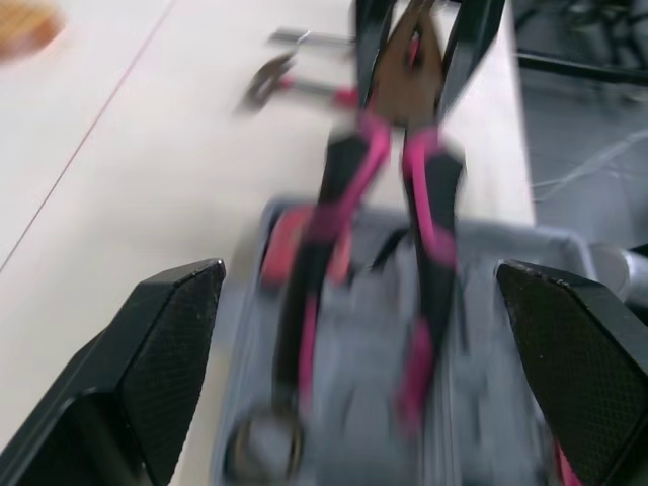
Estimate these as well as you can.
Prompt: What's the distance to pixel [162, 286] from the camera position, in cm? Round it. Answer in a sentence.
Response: From the lens, pixel [162, 286] is about 7 cm away.

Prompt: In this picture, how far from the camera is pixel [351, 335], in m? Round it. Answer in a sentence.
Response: Along the camera's viewing axis, pixel [351, 335] is 0.26 m out.

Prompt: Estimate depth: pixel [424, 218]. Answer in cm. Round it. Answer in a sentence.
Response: The distance between the lens and pixel [424, 218] is 13 cm.

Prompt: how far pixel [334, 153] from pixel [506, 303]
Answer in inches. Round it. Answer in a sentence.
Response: Pixel [506, 303] lies at a distance from pixel [334, 153] of about 3 in.

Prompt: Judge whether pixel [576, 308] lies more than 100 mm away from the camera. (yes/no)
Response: no

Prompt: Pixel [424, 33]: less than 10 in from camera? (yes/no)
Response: yes

